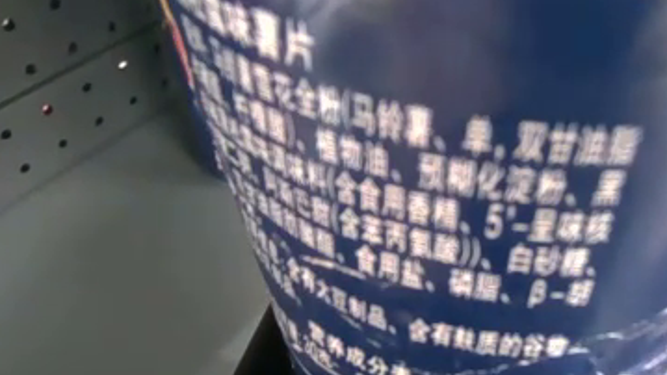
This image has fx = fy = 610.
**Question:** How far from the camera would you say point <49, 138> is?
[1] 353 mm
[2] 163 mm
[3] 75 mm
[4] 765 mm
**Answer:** [1] 353 mm

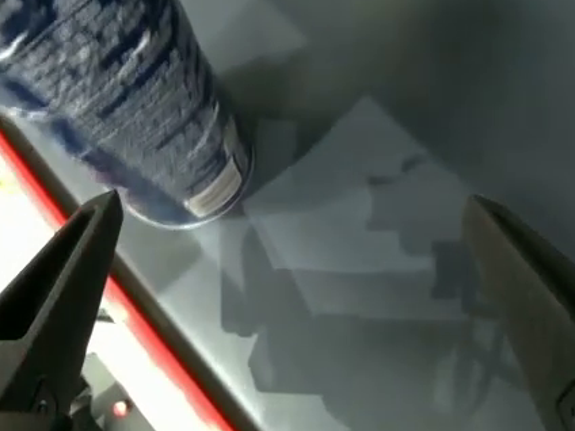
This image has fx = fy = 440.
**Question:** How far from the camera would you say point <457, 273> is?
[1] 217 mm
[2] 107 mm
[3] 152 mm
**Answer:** [1] 217 mm

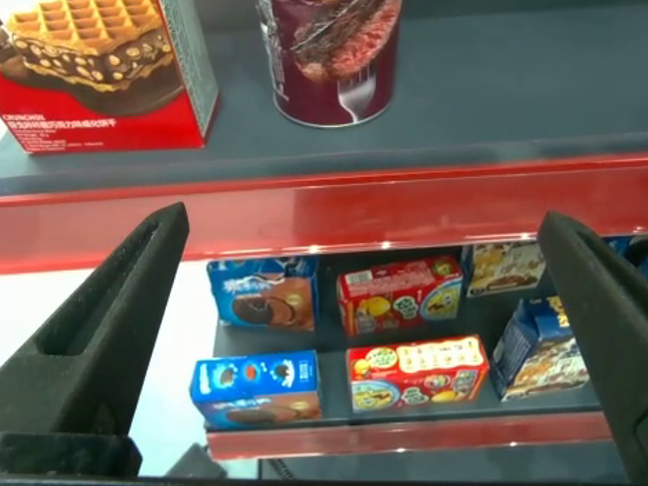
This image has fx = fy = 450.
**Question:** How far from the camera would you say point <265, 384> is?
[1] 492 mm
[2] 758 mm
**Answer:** [1] 492 mm

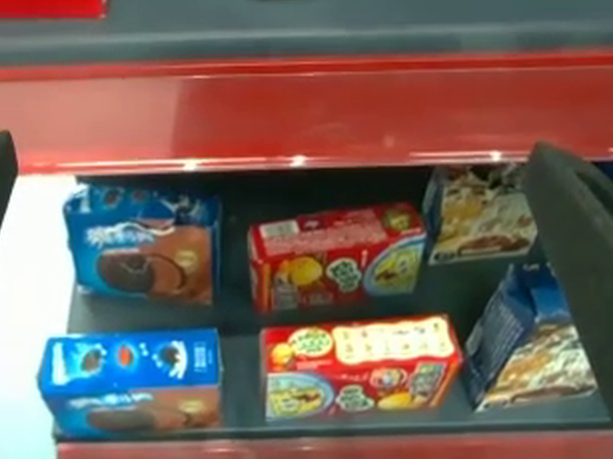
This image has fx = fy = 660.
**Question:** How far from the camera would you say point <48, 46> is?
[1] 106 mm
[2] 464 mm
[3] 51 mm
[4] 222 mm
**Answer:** [4] 222 mm

